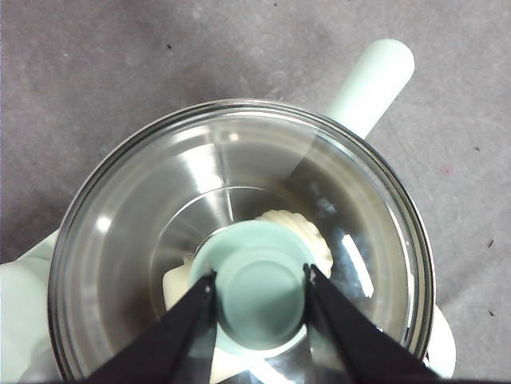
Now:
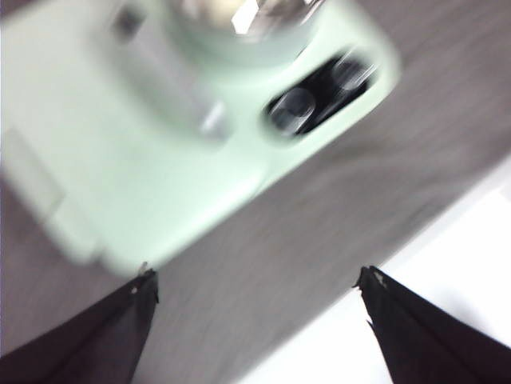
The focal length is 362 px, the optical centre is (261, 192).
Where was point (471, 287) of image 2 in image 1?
out of view
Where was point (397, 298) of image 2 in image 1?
on the gripper
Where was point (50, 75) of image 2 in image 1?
out of view
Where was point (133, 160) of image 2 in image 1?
out of view
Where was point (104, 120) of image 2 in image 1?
out of view
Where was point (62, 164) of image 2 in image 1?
out of view
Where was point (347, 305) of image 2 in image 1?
out of view
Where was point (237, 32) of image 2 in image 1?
out of view
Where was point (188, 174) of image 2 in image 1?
out of view
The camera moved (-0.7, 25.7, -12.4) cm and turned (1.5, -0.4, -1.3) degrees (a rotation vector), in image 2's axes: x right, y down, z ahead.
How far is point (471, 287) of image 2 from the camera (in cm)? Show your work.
Same point in image 1: out of view, so can't triangulate
Estimated depth ≈ 41.5 cm
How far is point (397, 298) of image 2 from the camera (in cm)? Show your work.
Same point in image 1: it moves with the camera, so can't triangulate
Estimated depth ≈ 9.6 cm
